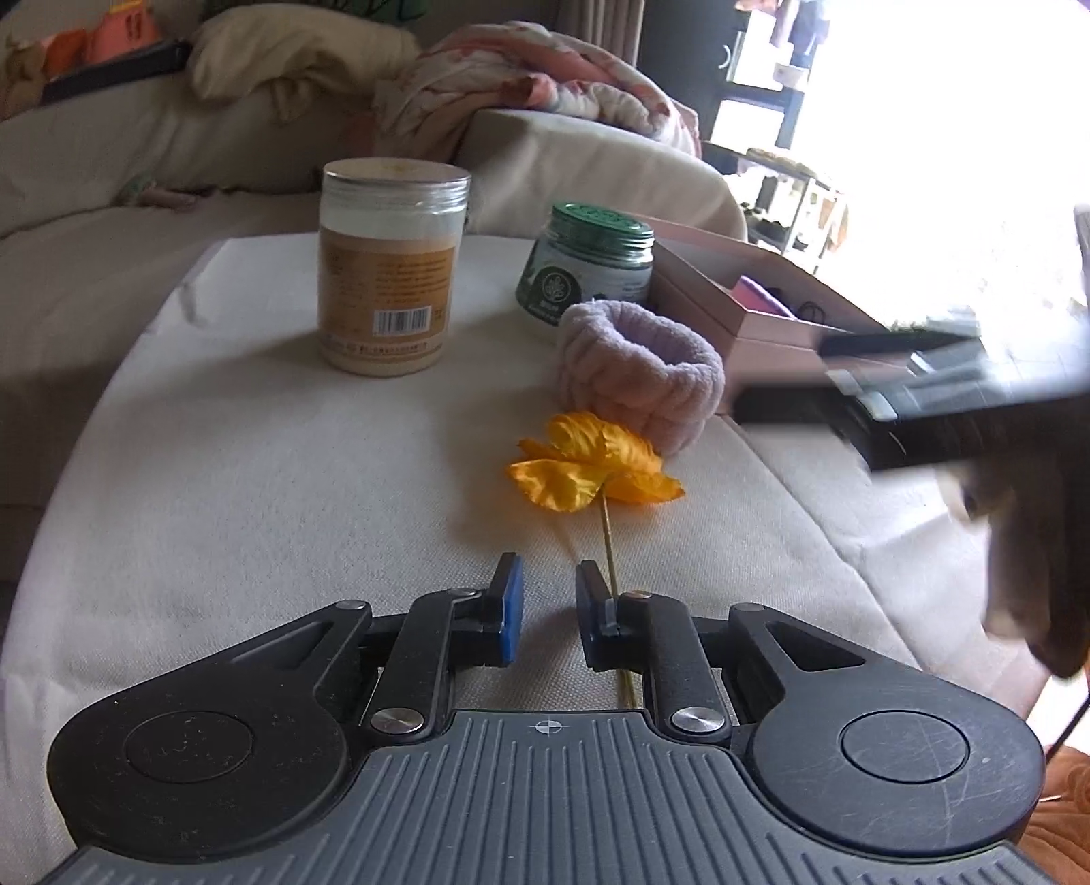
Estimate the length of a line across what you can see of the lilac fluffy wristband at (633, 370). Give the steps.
Real size ≈ 8.1 cm
Edges: (558, 334), (715, 411)
Apparent size = √((715 - 558)² + (411 - 334)²) = 175 px
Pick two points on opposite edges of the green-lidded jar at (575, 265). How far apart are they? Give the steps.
Real size ≈ 7.4 cm
Edges: (528, 256), (649, 281)
Apparent size = √((649 - 528)² + (281 - 256)²) = 124 px
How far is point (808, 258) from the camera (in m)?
2.070
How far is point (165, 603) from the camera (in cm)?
12.4
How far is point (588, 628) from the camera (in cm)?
10.3
